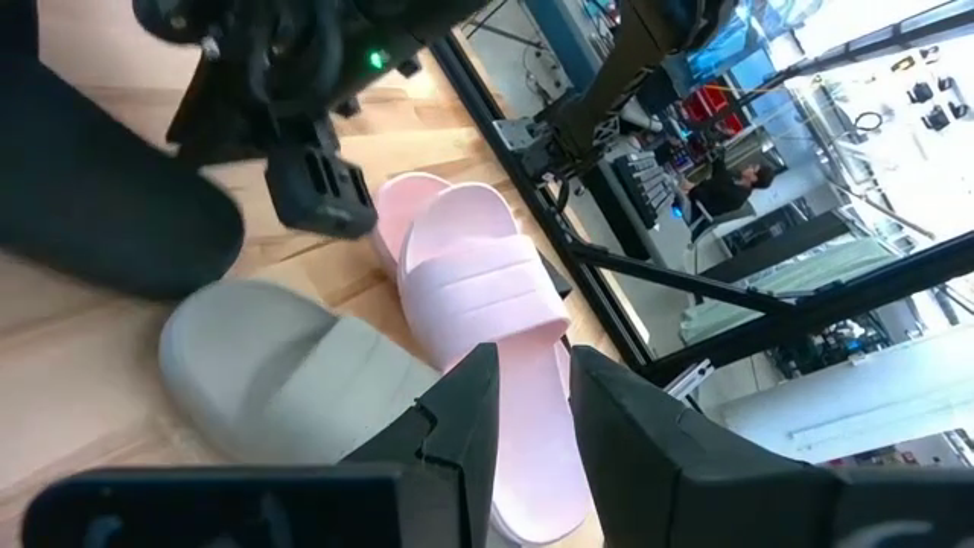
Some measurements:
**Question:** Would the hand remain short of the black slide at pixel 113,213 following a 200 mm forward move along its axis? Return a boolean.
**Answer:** False

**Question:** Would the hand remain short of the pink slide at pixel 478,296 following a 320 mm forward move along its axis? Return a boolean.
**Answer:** False

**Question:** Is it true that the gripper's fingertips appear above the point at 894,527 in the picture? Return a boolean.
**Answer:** True.

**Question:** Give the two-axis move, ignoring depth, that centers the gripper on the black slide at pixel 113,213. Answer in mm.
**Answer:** 197 mm to the left and 4 mm up.

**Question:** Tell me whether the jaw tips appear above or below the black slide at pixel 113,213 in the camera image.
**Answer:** Below.

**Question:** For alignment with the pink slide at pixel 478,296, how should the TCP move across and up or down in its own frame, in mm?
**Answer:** 19 mm to the left and 66 mm down.

